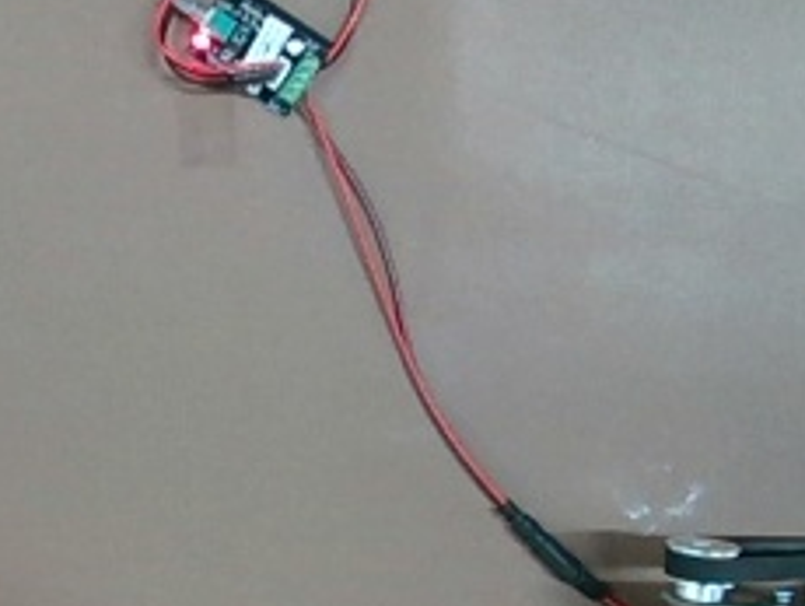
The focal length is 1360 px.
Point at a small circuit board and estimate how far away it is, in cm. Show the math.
Position in the image: (250, 29)
Edge pixels: (209, 13), (310, 81)
Size in the image = √((310 − 209)² + (81 − 13)²) = 122 px
Actual size ≈ 4.9 cm
Distance = focal length × actual size / size in the image = 1360 × 4.9 / 122 = 54.6 cm
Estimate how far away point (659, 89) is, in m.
0.559
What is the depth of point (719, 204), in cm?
56.6
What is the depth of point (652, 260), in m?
0.569
